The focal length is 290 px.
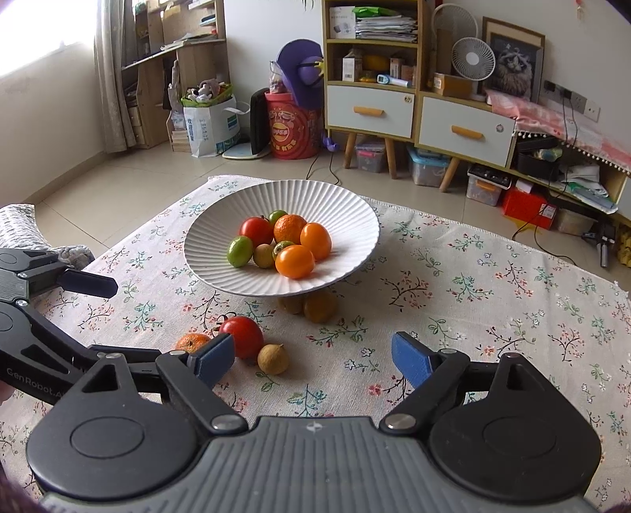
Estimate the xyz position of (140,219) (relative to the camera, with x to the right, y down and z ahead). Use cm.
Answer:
(-71.8, -20.2, 106.0)

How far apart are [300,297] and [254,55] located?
162.9 centimetres

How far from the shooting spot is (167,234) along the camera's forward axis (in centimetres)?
38.1

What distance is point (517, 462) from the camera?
0.04 meters

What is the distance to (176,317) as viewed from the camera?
0.27m

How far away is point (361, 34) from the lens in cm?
82.2

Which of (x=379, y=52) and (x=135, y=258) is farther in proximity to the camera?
(x=379, y=52)

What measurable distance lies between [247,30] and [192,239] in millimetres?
1592

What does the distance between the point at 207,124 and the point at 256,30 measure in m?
0.61

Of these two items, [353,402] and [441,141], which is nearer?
[353,402]

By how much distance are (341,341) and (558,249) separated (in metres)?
1.08

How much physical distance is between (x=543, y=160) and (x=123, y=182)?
6.638 ft

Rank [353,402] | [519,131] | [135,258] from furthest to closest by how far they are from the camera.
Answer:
[519,131] → [135,258] → [353,402]

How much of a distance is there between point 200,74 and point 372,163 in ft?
3.82

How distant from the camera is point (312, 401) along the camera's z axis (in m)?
0.20

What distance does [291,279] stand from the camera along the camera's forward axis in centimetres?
26.4

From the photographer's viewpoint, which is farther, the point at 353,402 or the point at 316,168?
the point at 316,168

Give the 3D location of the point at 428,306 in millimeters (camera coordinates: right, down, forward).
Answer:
(113, 37, 270)

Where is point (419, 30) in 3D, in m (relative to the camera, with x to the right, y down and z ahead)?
(0.372, -0.829, 0.720)

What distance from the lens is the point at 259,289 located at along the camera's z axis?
0.25 metres

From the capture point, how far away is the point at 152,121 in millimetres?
1719

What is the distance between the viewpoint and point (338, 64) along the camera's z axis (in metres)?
0.99

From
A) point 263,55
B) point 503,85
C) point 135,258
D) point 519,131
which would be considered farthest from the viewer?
point 263,55
